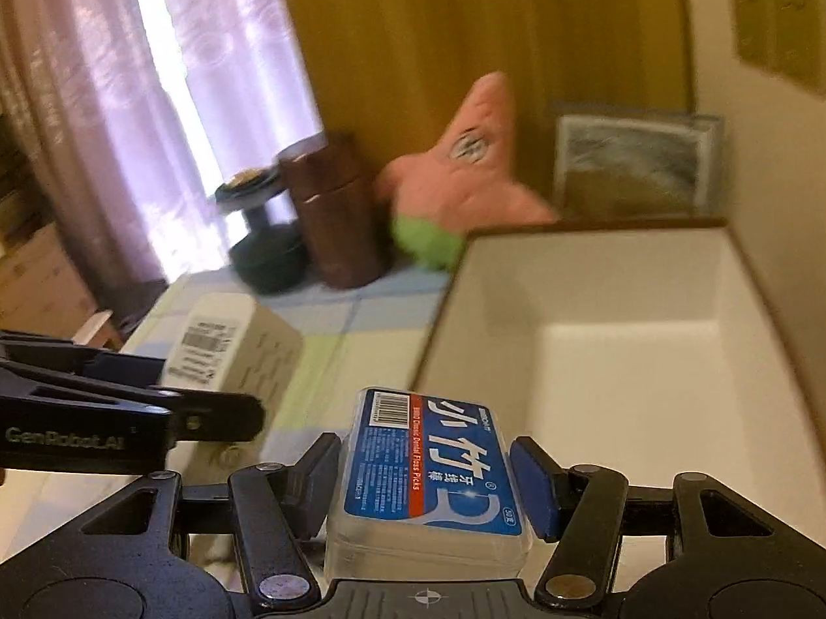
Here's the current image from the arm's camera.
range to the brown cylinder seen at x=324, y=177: 56.4 cm
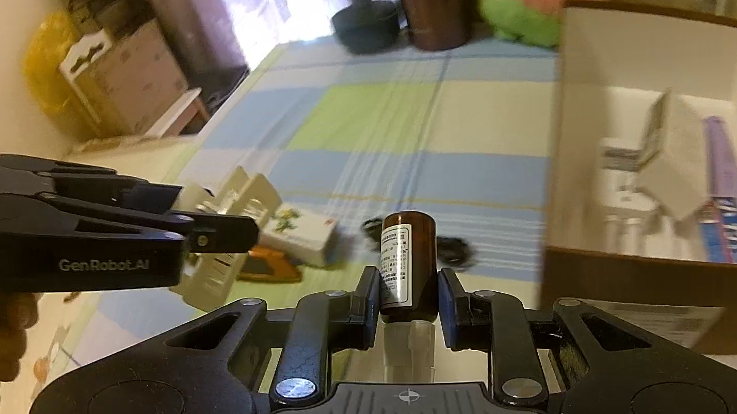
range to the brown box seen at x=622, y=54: 39.6 cm
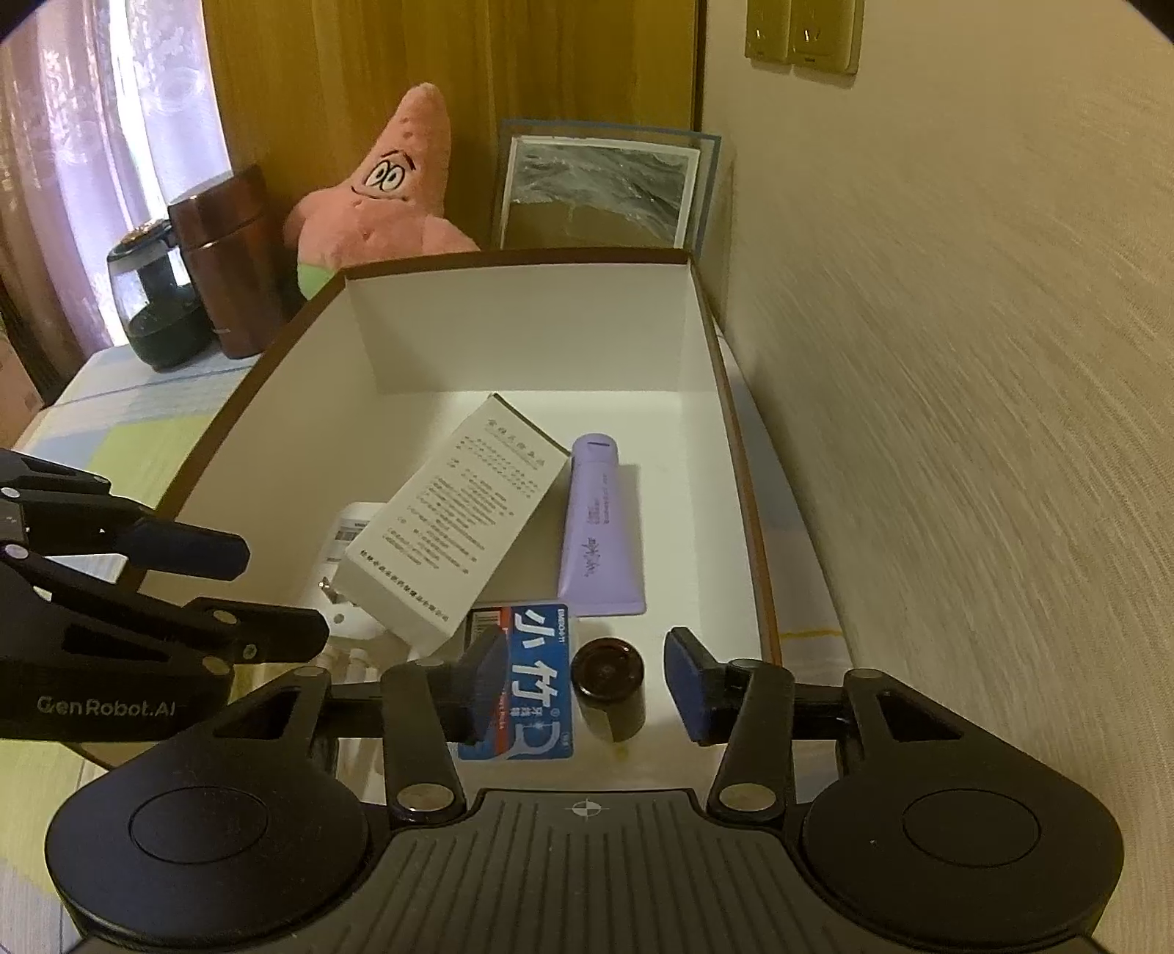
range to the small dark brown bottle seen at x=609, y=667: 17.2 cm
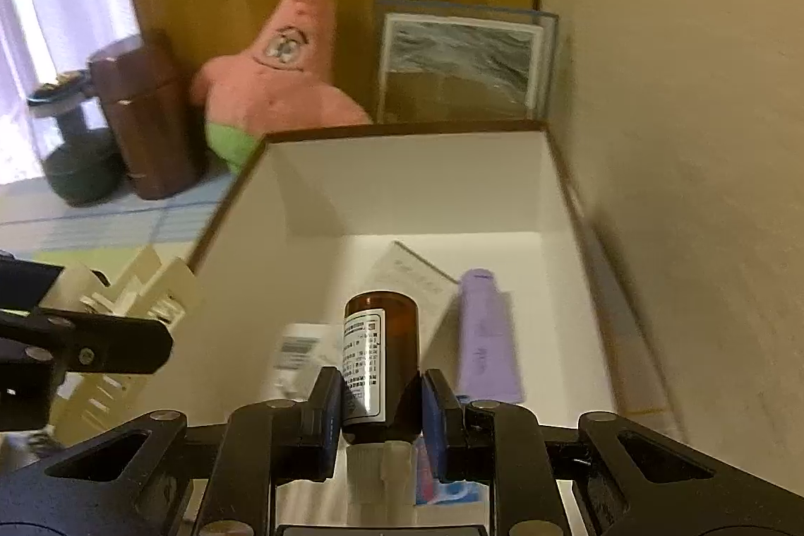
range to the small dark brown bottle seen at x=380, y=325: 14.1 cm
